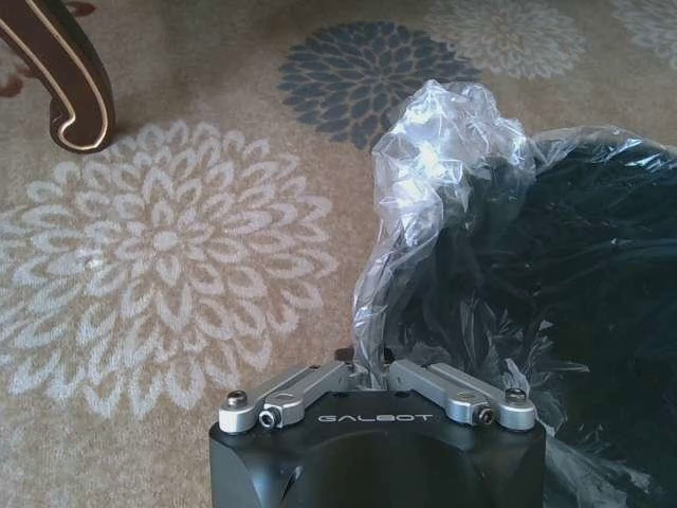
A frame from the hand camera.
From the lens, the point at (104, 205) is about 57.0 cm away.
The distance from the camera to the point at (122, 131) is 64.2 cm.
Relative to the camera, the point at (549, 214) sits at a depth of 21.1 cm.
Of the point at (187, 404) and the point at (89, 35), the lower depth value goes to the point at (187, 404).
The depth of the point at (41, 327) is 47.8 cm.
